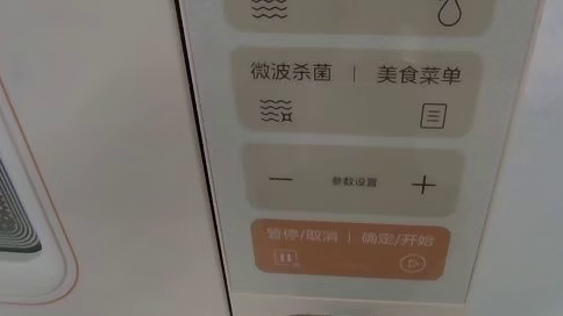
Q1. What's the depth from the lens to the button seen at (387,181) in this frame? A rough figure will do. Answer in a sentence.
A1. The button seen at (387,181) sits about 123 millimeters away.

